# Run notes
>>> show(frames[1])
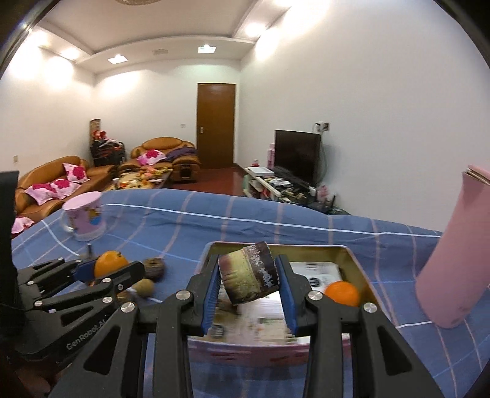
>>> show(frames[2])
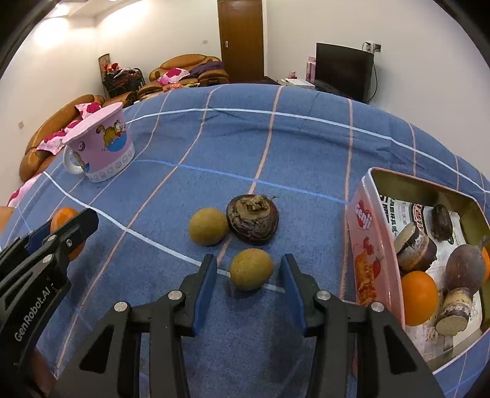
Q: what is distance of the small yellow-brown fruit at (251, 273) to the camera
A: Somewhere near 4.1 inches.
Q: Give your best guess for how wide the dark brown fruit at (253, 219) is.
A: roughly 1.5 inches
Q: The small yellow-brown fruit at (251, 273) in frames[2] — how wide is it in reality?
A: 1.0 inches wide.
